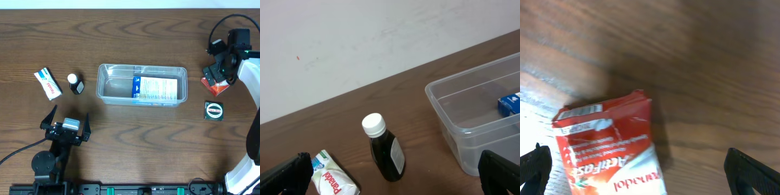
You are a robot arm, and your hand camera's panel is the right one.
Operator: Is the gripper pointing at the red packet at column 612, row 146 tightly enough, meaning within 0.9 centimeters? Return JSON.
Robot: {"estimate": false}
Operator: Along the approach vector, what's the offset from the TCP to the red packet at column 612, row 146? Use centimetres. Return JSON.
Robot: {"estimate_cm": 2.3}
